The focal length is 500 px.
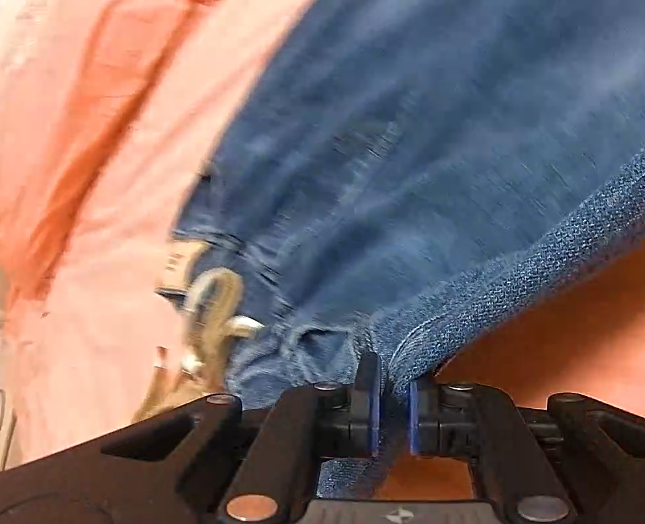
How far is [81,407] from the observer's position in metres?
0.566

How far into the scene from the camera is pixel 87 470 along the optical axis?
0.068 m

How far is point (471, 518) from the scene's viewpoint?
0.189 ft

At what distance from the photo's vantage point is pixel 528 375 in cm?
20.2

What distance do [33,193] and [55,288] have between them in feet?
0.571

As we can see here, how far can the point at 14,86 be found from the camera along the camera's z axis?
721 mm

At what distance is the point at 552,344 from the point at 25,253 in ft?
2.999

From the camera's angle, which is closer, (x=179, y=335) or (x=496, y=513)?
(x=496, y=513)

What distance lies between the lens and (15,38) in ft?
2.334

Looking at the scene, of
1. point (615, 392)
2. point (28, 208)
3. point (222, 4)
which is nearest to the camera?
point (615, 392)

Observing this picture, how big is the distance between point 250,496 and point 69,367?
2.260 ft

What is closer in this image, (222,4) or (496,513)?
(496,513)

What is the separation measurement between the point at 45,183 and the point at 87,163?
89 mm

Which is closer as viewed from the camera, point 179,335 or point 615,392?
point 615,392

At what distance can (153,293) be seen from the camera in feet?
1.660

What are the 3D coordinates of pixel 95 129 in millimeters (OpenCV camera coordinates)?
(-395, -219, 759)

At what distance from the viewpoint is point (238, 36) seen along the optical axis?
0.580 metres

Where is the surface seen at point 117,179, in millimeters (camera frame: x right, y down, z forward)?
(-328, -125, 725)

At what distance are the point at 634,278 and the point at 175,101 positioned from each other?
0.630 m

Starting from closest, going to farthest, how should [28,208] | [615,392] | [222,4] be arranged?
1. [615,392]
2. [222,4]
3. [28,208]

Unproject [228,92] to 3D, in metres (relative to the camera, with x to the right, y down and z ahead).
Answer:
(-0.112, -0.192, 0.536)

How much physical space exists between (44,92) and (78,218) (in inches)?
9.24

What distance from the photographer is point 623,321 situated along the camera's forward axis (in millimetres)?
182
